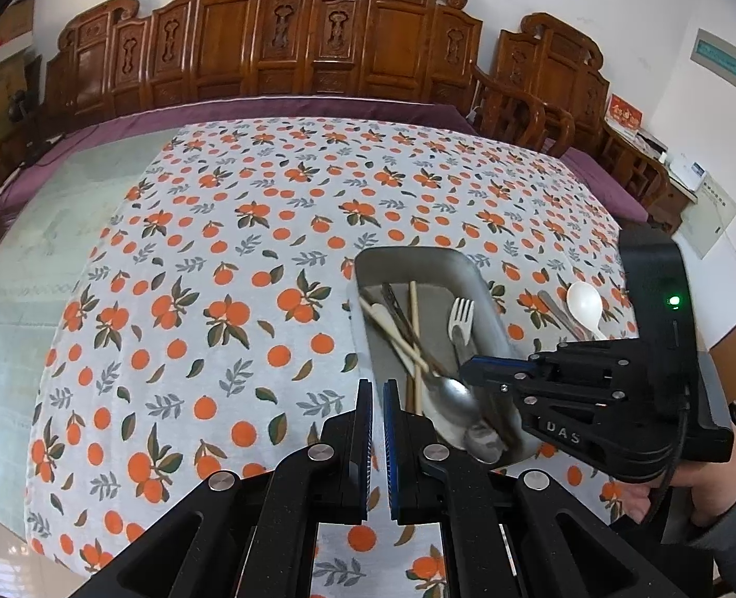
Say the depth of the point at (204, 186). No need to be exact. 0.42 m
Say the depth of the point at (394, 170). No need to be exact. 0.50 m
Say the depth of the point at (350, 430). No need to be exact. 0.09 m
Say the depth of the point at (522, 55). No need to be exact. 1.02 m
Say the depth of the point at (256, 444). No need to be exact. 0.22 m
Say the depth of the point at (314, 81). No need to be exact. 1.05 m
